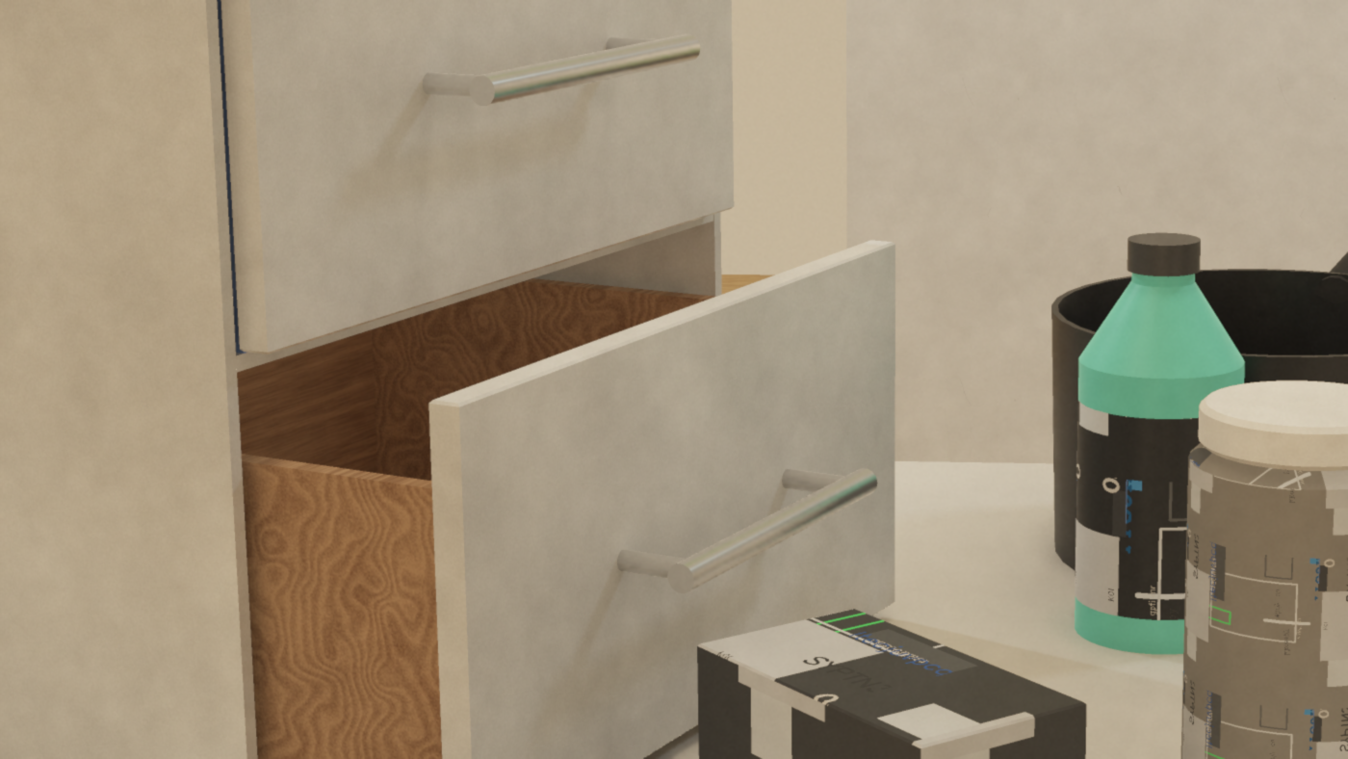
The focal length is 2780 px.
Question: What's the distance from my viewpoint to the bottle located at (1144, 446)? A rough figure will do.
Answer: That's 114 cm.

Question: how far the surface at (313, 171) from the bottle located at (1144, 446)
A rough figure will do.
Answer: Roughly 38 cm in a straight line.

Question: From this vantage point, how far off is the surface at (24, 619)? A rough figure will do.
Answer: 101 cm from the camera.

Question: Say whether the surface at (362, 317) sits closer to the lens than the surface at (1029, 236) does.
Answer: Yes.

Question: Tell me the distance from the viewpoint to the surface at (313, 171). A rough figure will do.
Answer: 95 cm, roughly.

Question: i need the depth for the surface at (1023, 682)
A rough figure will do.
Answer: 94 cm, roughly.

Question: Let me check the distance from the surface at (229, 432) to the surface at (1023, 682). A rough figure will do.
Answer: It's about 28 cm.

